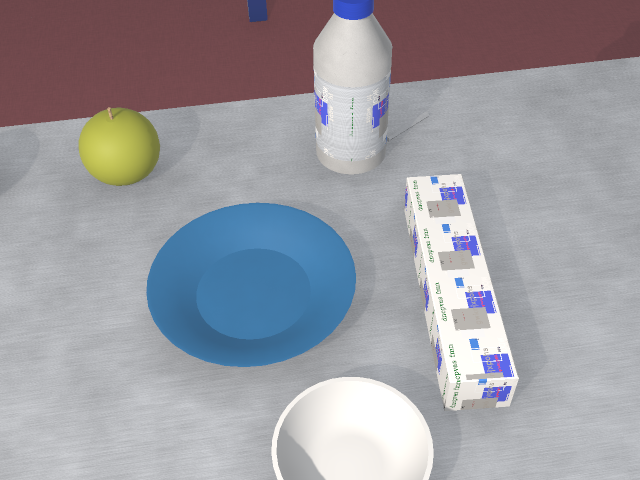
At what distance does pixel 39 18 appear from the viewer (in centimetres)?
233.2

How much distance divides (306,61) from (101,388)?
5.767 ft

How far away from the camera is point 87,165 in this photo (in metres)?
0.612

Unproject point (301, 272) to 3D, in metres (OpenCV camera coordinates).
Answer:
(-0.014, 0.024, 0.571)

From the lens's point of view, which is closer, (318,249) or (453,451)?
(453,451)

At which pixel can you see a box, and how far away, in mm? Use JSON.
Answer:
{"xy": [458, 296], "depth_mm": 513}

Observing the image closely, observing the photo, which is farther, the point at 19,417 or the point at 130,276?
the point at 130,276

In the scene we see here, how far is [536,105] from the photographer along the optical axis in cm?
70.2

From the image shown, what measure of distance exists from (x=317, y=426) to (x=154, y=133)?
281 millimetres

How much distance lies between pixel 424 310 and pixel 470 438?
0.330 ft

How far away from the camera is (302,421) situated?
477 mm

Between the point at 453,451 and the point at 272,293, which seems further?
the point at 272,293

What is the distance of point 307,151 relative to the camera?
0.666 m

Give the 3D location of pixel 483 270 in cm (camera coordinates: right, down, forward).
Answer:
(11.3, 2.1, 52.8)

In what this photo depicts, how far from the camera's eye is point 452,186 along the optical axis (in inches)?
22.94

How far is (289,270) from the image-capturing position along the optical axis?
0.572 m

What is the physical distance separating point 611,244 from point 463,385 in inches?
7.78

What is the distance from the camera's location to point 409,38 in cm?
222.6
